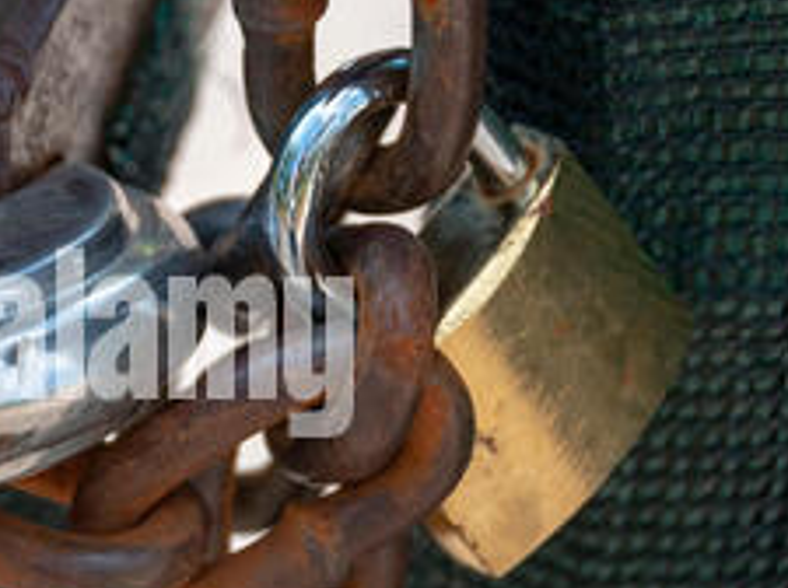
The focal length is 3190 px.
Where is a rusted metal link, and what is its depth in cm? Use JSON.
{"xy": [54, 551], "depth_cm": 35.0}
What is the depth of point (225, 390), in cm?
34.4
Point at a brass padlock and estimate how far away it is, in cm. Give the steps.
Location: (544, 341)
Endpoints: (530, 554), (548, 138)
Span in pixels = √((548 - 530)² + (554 - 138)²) = 416 px
Real span ≈ 4.9 cm
Distance = focal length · real span / span in pixels = 3190 · 4.9 / 416 = 37.6 cm
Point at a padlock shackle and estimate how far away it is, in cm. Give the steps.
Location: (348, 152)
Endpoints: (250, 211), (492, 110)
Span in pixels = √((492 - 250)² + (211 - 110)²) = 262 px
Real span ≈ 2.8 cm
Distance = focal length · real span / span in pixels = 3190 · 2.8 / 262 = 34.1 cm
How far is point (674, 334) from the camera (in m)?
0.391
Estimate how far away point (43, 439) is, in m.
0.341
